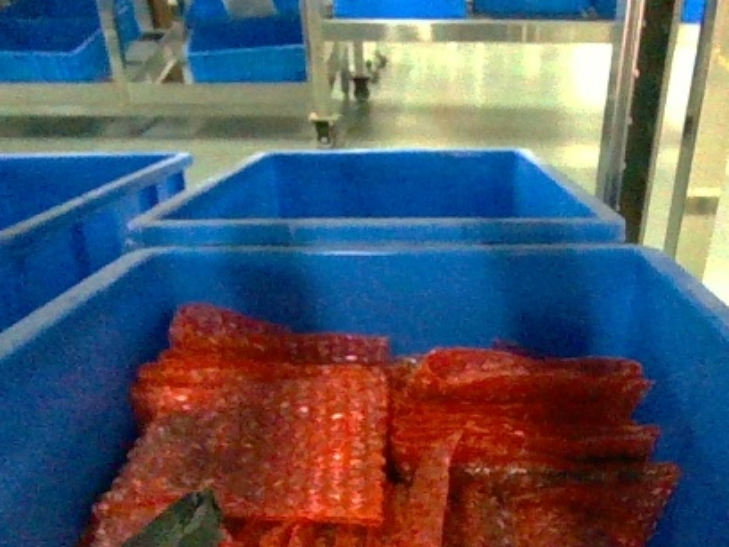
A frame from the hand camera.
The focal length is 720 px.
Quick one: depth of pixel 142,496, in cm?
34.0cm

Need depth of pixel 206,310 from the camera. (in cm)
45.6cm

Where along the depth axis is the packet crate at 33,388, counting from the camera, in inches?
13.1in

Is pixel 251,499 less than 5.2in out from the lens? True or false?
False

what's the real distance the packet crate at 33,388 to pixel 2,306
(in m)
0.240m

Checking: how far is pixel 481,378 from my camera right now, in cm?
38.2cm

